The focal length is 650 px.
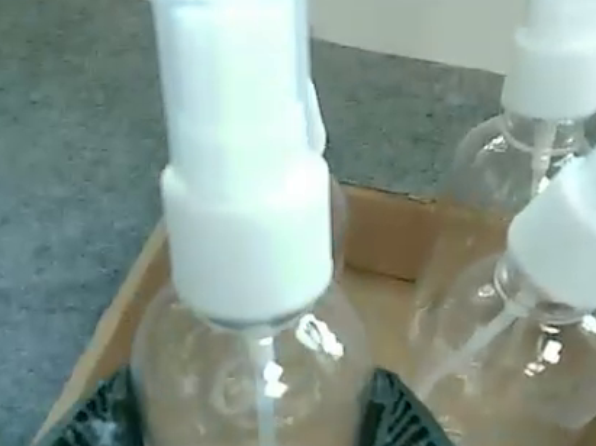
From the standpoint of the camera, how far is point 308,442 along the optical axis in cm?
10.2

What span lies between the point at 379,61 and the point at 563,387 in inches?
10.65

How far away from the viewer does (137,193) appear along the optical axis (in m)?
0.292

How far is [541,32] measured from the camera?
15.1 centimetres

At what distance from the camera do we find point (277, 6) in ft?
0.230

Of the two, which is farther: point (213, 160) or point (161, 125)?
point (161, 125)

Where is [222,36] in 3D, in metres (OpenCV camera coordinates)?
(-0.008, -0.019, 0.069)

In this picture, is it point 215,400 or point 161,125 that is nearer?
point 215,400

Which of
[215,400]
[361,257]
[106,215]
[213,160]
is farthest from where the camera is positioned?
[106,215]

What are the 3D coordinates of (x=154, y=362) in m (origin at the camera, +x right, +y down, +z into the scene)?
(-0.023, 0.022, 0.102)

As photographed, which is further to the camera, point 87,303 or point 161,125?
point 161,125

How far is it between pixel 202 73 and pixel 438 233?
0.551ft

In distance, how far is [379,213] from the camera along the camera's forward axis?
0.244 meters

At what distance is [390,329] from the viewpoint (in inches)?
9.60

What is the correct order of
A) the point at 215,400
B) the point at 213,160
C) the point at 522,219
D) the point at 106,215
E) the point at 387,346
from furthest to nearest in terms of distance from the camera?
the point at 106,215 > the point at 387,346 > the point at 522,219 > the point at 215,400 > the point at 213,160

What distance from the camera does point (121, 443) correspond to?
0.097m

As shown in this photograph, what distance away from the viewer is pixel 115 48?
14.84 inches

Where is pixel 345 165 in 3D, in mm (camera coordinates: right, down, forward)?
(23, -27, 313)

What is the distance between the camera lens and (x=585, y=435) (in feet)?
0.652

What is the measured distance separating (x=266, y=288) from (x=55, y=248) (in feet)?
0.673

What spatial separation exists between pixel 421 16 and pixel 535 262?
27.3cm

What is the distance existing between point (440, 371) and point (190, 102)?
11.1cm

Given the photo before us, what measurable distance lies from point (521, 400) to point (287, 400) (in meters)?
0.070
